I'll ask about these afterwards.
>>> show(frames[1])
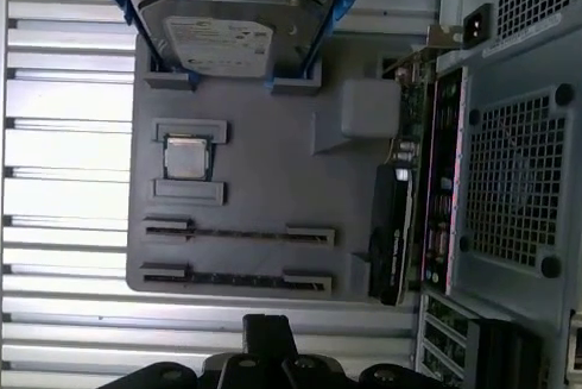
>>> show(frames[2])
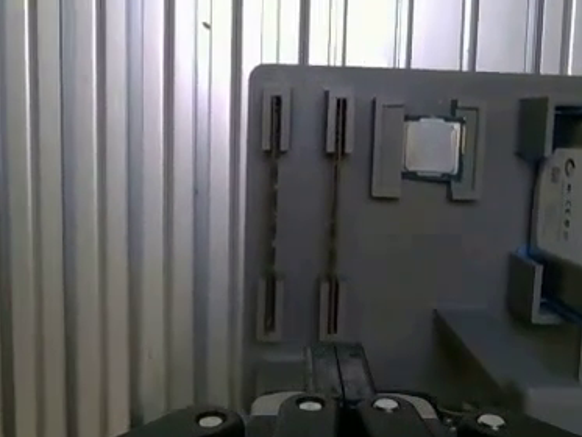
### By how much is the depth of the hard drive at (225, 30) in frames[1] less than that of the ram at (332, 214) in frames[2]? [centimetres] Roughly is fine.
11

